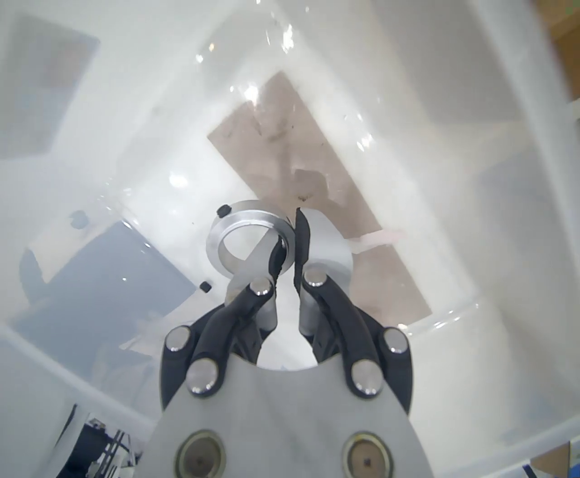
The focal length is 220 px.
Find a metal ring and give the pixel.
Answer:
[248, 213]

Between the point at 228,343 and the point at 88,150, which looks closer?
the point at 228,343

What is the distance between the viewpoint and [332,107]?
0.122 m

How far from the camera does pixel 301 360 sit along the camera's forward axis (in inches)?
8.17

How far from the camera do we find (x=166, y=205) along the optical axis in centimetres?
14.9

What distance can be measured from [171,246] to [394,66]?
7.26 inches

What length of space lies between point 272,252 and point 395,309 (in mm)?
131

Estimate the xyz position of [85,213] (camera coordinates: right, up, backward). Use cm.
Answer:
(-15.3, 1.2, -15.4)

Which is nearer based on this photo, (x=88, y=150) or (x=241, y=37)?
(x=241, y=37)

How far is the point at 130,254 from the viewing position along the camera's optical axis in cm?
16.6

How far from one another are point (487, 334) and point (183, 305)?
0.910 feet

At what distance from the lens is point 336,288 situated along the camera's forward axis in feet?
0.271

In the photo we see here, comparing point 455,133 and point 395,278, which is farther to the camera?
point 395,278

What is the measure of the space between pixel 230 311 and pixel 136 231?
0.418 ft

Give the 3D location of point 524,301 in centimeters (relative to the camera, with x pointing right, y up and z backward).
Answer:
(20.2, -6.2, -17.2)

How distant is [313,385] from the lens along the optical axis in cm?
5.6

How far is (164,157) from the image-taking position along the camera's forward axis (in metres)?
0.136

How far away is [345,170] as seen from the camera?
13.6 cm
